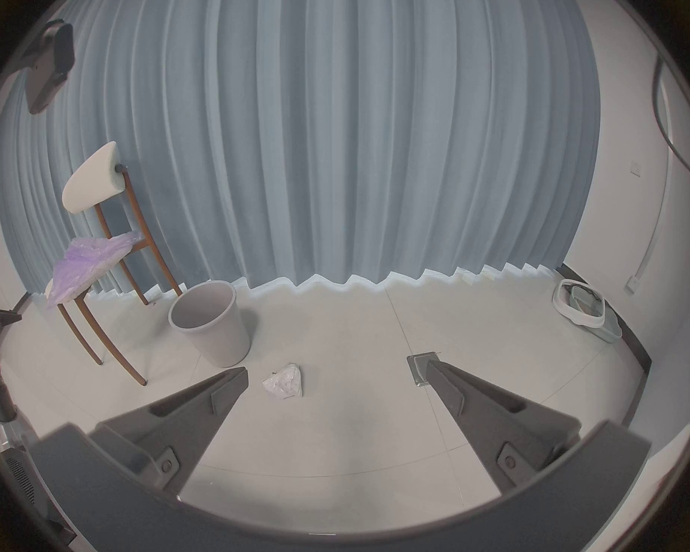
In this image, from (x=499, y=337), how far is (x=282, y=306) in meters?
0.95

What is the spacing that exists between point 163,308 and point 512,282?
6.535ft

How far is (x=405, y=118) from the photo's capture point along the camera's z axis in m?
0.56

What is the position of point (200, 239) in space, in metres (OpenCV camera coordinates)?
(-0.625, -0.156, 0.705)

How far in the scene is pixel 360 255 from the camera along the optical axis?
0.89 meters

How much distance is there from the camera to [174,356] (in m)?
0.58

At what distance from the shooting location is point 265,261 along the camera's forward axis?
866 mm

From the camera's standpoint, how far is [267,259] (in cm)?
86.9

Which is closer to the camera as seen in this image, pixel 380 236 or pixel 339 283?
pixel 380 236

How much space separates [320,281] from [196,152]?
2.636 ft

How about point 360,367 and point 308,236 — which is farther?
point 308,236

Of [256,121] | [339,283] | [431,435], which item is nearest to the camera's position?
[431,435]

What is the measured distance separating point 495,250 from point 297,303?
1083 millimetres

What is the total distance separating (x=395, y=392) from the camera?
533 millimetres

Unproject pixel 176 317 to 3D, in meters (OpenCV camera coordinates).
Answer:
(-0.531, 0.132, 0.479)

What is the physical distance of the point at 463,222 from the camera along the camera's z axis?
0.81m

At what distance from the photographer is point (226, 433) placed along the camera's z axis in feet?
1.31

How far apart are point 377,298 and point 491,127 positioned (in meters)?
0.90

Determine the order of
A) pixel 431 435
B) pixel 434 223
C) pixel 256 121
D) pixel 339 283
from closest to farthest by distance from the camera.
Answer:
1. pixel 431 435
2. pixel 256 121
3. pixel 434 223
4. pixel 339 283

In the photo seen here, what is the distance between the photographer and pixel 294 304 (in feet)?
2.79

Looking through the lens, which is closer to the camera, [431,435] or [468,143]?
[431,435]

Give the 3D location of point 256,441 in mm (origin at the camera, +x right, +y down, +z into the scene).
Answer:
(-239, 452, 399)

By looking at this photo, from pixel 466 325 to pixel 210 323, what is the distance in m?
0.93
